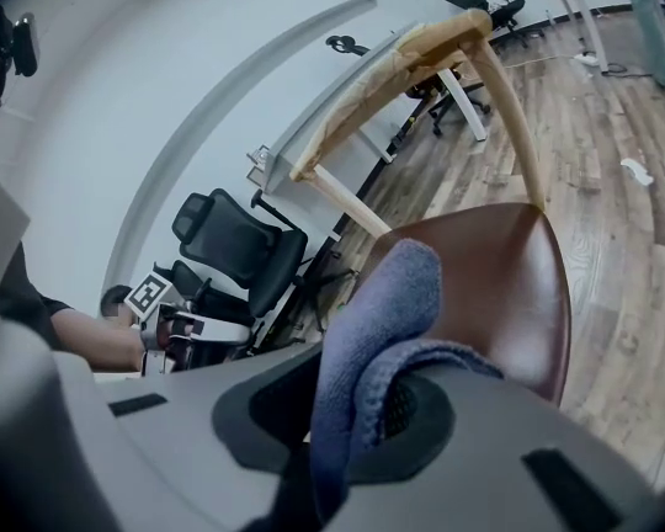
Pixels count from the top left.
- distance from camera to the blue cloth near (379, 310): 7.4 centimetres
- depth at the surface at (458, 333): 20.6 centimetres
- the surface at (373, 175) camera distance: 160.6 centimetres
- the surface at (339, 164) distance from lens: 146.9 centimetres
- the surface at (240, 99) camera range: 103.8 centimetres
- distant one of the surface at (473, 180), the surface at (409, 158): the surface at (409, 158)
